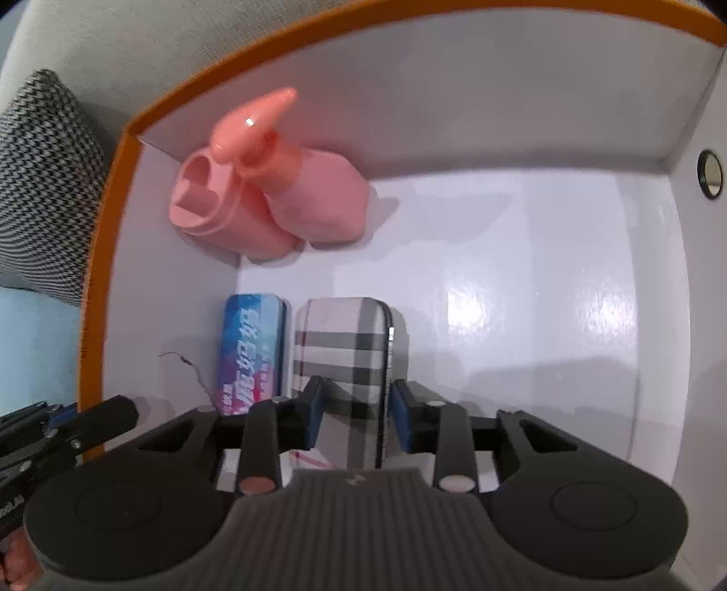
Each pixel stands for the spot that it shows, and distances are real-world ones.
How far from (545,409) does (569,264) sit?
2.69 inches

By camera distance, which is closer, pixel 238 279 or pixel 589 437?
pixel 589 437

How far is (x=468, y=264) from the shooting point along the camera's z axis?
0.530ft

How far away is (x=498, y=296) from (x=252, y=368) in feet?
0.436

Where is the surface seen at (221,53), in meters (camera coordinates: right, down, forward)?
(-0.070, -0.126, 0.129)

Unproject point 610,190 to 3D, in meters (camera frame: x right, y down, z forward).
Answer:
(0.125, -0.058, 0.134)

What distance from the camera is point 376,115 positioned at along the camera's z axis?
13.4 cm

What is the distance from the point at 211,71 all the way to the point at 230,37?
0.120 ft

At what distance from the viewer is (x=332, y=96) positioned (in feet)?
0.403

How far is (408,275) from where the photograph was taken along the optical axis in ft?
0.569

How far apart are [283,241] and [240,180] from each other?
4.8 centimetres

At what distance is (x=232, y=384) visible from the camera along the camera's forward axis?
0.608 feet

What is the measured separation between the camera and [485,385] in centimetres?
15.2

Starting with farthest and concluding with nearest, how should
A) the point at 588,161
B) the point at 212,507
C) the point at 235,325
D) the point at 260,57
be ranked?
1. the point at 235,325
2. the point at 588,161
3. the point at 260,57
4. the point at 212,507

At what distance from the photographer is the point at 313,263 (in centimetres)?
19.6

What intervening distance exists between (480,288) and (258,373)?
123mm

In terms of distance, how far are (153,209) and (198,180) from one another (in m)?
0.029

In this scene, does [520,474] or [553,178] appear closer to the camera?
[520,474]

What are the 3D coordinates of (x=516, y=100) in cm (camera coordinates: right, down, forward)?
(6.3, -8.3, 11.2)

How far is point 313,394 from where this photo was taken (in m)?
0.113

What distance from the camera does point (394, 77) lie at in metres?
0.110

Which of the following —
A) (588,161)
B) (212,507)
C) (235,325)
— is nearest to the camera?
(212,507)

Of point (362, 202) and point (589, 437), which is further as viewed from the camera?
point (362, 202)
